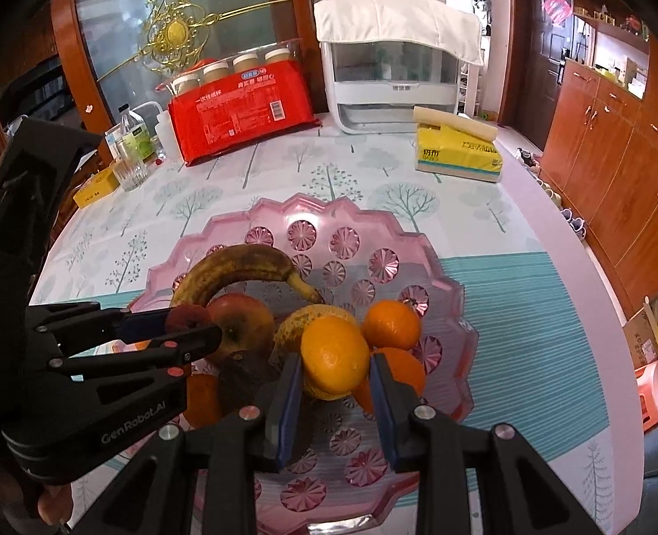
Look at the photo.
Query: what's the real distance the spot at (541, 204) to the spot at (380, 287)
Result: 13.0in
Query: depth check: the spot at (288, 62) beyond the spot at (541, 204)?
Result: yes
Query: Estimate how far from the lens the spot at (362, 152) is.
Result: 17.1in
